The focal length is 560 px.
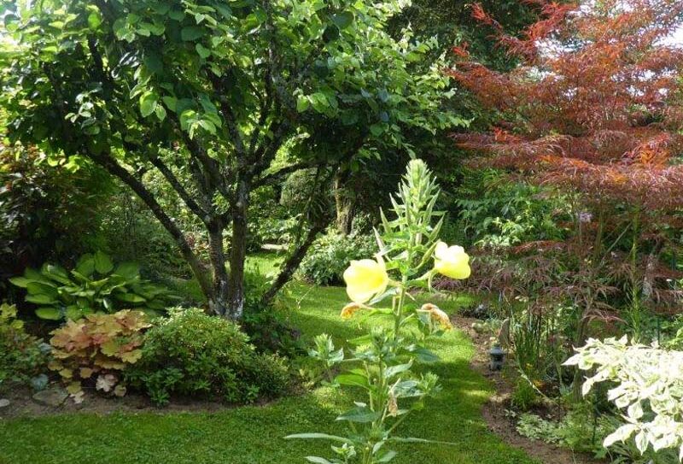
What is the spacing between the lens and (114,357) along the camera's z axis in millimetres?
3818

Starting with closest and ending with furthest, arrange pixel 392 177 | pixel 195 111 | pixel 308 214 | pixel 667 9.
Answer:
pixel 195 111, pixel 667 9, pixel 308 214, pixel 392 177

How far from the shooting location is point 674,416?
2119 mm

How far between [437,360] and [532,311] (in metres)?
2.76

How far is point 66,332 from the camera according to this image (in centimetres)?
383

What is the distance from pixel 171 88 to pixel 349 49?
1.53 m

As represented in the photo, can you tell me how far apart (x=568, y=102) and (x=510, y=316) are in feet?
6.60

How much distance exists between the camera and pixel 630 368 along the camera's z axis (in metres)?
2.15

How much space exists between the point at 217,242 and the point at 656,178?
3.15m

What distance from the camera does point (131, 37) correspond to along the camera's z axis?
9.75 ft

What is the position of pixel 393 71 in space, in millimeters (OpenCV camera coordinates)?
(394, -1224, 4258)

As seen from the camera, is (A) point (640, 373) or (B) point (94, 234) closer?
(A) point (640, 373)

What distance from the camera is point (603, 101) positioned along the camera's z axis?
3.97 metres

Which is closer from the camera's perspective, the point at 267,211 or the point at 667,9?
the point at 667,9

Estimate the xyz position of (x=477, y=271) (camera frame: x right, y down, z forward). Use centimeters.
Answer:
(105, 30, 430)

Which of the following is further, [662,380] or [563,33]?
[563,33]

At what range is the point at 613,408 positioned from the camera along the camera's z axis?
388 centimetres

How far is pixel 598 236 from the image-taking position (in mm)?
3945

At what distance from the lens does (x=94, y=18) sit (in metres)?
3.29

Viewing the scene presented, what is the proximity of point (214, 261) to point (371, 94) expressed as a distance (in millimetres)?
1839

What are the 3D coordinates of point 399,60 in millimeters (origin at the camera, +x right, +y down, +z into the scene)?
(438, -1286, 4184)

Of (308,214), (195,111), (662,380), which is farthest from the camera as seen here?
(308,214)

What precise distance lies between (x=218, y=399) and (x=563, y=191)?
9.32 ft
